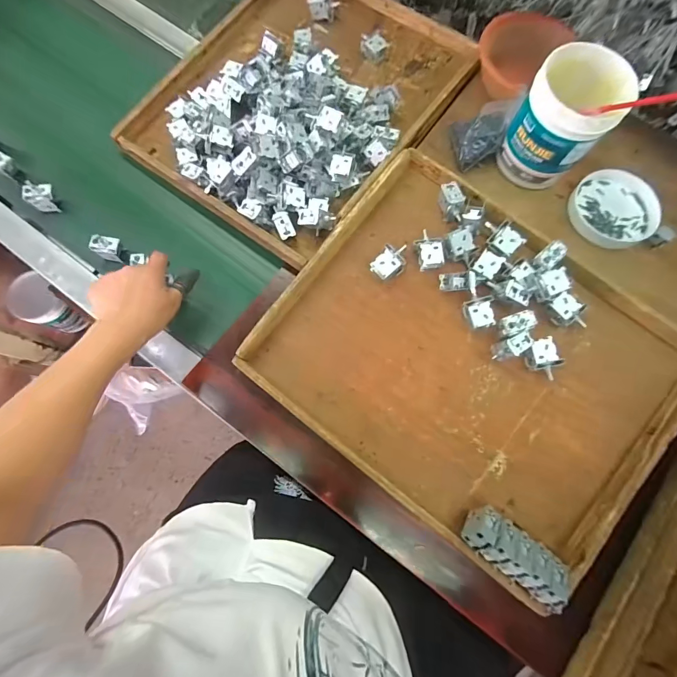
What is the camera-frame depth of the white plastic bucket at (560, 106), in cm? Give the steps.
Edge pixels: (609, 48), (522, 187)
Real span across the line of sight ≈ 23.1 cm
Span in pixels = √((609 - 522)² + (187 - 48)²) = 164 px
Focal length ≈ 360 px
Distance = focal length × real span / span in pixels = 360 × 23.1 / 164 = 50.7 cm
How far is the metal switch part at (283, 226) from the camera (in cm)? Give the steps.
Edge pixels: (277, 211), (289, 239)
Real span across the line of sight ≈ 4.5 cm
Span in pixels = √((289 - 277)² + (239 - 211)²) = 30 px
Distance = focal length × real span / span in pixels = 360 × 4.5 / 30 = 54.0 cm
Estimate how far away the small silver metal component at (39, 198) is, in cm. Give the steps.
Edge pixels: (22, 184), (61, 212)
Real span across the line of sight ≈ 7.4 cm
Span in pixels = √((61 - 22)² + (212 - 184)²) = 48 px
Distance = focal length × real span / span in pixels = 360 × 7.4 / 48 = 55.5 cm
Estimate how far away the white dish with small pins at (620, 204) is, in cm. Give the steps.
Edge pixels: (566, 210), (661, 210)
Real span across the line of sight ≈ 14.7 cm
Span in pixels = 661 - 566 = 95 px
Distance = focal length × real span / span in pixels = 360 × 14.7 / 95 = 55.7 cm
